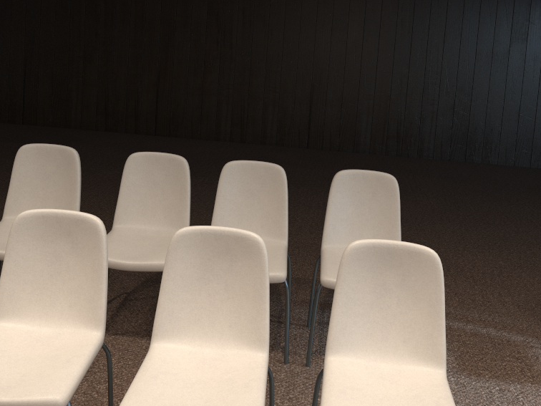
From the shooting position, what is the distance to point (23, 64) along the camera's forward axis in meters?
8.68

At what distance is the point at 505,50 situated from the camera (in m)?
8.04

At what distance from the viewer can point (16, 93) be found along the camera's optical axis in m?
8.80

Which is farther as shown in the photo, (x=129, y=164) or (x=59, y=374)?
(x=129, y=164)

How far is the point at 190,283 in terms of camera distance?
2445 millimetres

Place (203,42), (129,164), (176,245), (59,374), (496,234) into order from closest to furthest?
(59,374) < (176,245) < (129,164) < (496,234) < (203,42)

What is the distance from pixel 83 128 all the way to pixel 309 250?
5160 mm

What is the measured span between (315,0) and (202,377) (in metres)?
6.69

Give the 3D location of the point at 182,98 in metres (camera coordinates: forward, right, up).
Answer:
(8.60, -1.22, 1.43)

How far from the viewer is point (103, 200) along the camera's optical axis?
18.7 feet

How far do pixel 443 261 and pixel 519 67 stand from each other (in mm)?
4411

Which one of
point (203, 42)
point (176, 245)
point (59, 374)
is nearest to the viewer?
point (59, 374)

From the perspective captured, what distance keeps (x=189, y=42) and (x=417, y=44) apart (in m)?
3.10

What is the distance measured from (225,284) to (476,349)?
177 cm

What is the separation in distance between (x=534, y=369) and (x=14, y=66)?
7.75m

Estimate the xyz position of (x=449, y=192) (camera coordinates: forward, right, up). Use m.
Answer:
(6.85, 1.93, 0.12)

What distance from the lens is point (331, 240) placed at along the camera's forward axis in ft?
11.6

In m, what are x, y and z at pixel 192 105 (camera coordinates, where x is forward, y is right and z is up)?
(8.62, -1.09, 1.34)

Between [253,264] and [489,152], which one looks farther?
[489,152]

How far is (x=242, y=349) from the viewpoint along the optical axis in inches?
95.4

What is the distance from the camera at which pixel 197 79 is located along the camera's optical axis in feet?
27.9

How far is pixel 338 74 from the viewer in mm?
8322

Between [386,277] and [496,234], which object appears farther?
[496,234]
